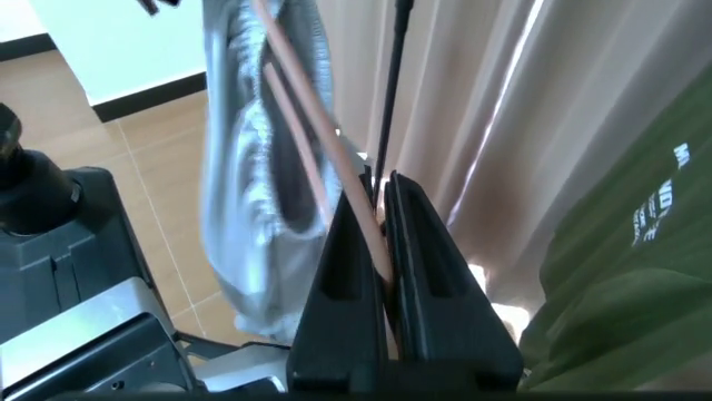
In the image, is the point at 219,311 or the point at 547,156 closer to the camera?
the point at 547,156

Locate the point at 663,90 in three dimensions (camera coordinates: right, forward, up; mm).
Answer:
(435, 492, 154)

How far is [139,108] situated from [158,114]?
0.13m

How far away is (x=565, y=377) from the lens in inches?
15.06

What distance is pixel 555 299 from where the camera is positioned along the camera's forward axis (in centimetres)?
55.9

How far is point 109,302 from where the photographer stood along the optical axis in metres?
0.39

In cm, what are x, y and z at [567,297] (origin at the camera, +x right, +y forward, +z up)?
(32.1, 52.8, -14.5)

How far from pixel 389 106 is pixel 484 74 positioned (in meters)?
0.23

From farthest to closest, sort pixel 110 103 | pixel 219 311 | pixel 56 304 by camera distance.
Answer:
pixel 110 103
pixel 219 311
pixel 56 304

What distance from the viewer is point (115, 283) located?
0.40m

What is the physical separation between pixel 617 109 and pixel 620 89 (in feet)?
0.10

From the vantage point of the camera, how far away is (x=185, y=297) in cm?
116.9

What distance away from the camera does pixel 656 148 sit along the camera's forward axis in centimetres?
46.7

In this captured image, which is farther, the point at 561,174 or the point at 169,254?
the point at 169,254

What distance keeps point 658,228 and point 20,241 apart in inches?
28.10

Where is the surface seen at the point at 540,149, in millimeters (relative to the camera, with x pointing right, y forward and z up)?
(376, 713, 102)

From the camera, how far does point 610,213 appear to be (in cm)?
52.0

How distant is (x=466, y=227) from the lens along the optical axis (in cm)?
102.3

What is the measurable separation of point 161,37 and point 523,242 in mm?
1822

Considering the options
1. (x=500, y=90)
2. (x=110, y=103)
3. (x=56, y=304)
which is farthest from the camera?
(x=110, y=103)

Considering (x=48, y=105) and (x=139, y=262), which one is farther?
(x=48, y=105)

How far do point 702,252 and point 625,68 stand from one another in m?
0.37

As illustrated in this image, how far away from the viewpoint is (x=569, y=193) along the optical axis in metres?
0.70
